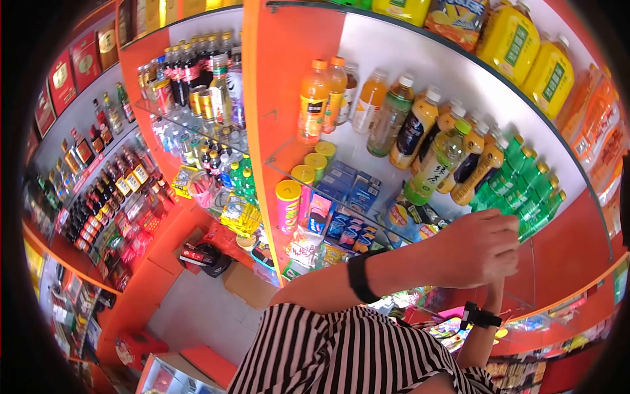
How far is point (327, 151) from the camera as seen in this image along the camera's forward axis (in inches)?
25.65

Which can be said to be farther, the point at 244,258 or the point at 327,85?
the point at 244,258

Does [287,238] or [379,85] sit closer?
[379,85]

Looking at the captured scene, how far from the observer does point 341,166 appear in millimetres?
708

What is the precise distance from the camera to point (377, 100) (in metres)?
0.468

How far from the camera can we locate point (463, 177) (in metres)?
0.420

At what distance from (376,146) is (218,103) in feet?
1.385

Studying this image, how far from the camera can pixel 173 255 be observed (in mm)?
1322

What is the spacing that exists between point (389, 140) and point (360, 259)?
326mm

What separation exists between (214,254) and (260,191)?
1310 millimetres

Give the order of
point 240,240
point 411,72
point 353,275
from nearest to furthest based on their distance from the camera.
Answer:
point 353,275
point 411,72
point 240,240

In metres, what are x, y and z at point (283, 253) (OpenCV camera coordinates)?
(-0.240, 0.272, 1.016)

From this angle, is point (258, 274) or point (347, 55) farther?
point (258, 274)

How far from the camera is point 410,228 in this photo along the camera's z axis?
0.632m

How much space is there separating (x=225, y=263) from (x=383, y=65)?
1.864 metres

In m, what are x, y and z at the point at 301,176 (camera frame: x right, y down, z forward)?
(-0.080, -0.072, 0.571)

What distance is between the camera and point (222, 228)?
1528 millimetres

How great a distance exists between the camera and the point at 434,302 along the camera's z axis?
2.676 ft

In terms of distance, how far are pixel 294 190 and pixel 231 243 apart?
1.188 m

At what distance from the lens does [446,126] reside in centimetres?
35.1

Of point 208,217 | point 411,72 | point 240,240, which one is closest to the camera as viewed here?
point 411,72

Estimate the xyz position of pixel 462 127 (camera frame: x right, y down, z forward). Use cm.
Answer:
(23.1, -13.0, 27.9)

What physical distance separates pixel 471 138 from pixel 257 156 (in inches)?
18.70
